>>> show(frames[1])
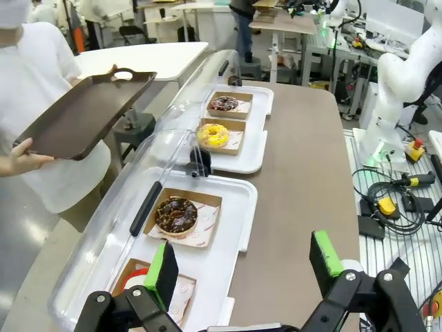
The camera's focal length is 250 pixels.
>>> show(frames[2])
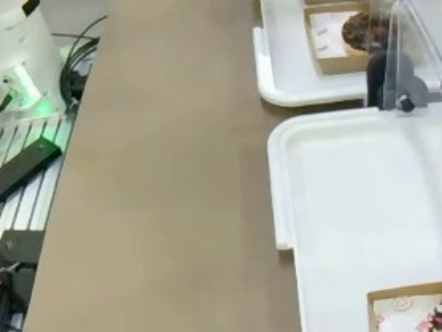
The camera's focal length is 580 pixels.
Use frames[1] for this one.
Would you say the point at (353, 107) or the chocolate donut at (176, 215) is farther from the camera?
Between the chocolate donut at (176, 215) and the point at (353, 107), the one that lies farther from the camera is the point at (353, 107).
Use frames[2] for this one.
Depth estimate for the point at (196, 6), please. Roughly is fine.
Relative to the camera, the point at (196, 6) sits at a depth of 925 millimeters.
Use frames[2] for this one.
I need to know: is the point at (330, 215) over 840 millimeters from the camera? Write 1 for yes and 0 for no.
0
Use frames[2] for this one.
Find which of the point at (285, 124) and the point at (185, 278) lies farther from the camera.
Out of the point at (285, 124) and the point at (185, 278), the one further from the camera is the point at (285, 124).
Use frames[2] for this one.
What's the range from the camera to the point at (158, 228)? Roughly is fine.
The depth at the point at (158, 228) is 594 millimeters.
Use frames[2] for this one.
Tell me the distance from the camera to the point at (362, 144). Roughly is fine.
The distance from the camera to the point at (362, 144) is 614 millimeters.
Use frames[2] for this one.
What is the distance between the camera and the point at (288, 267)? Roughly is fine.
The range from the camera to the point at (288, 267) is 528 millimeters.
